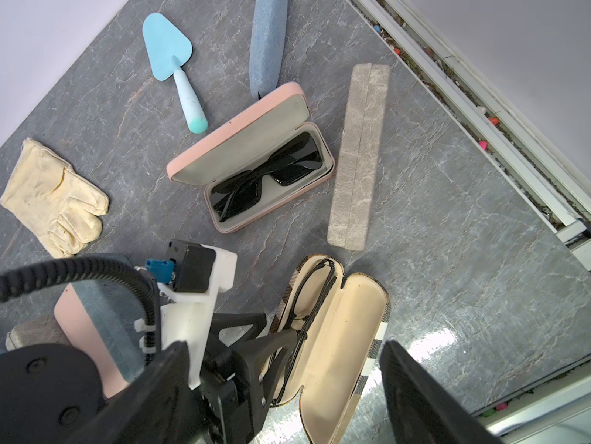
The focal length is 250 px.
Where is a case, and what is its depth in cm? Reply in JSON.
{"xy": [254, 134], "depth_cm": 26.2}
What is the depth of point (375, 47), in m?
0.293
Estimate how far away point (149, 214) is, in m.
0.366
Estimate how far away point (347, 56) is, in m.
0.303
